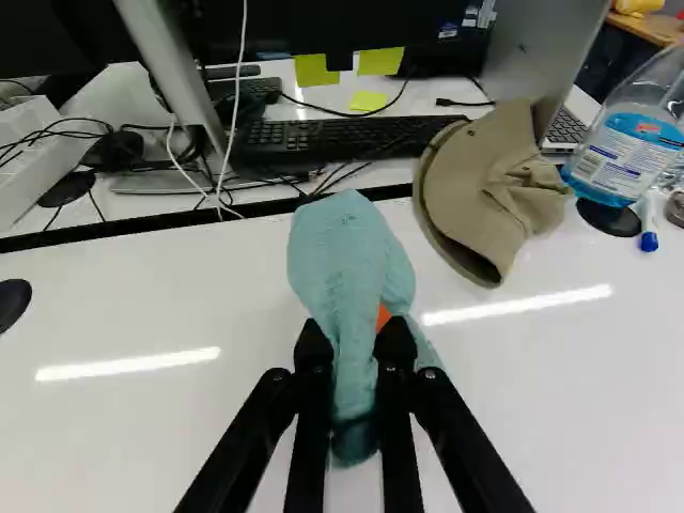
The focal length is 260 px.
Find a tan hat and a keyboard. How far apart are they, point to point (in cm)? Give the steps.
Tan hat: pixel (487, 192), depth ≈ 35.1 cm
Keyboard: pixel (316, 141), depth ≈ 41.8 cm
Difference across the image ≈ 26.6 cm
Depth difference = 41.8 − 35.1 = 6.7 cm
Distance = √(difference across the image² + depth difference²) = √(26.6² + 6.7²) = 27.4 cm
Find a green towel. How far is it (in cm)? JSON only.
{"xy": [347, 262], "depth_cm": 12.3}
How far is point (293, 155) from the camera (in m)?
0.405
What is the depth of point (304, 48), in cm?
36.1
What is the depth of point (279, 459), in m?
0.207
